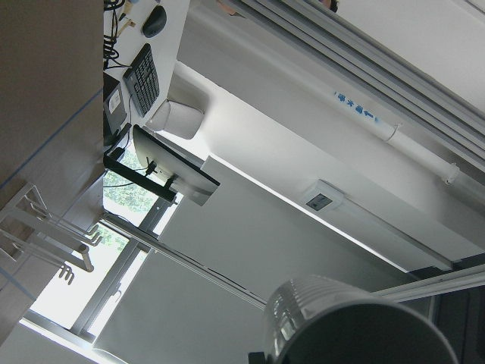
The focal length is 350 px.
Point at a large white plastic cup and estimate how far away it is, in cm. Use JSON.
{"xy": [336, 331], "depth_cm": 22.4}
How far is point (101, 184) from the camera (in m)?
1.19
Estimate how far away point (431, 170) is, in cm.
262.2
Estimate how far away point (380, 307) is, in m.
0.20
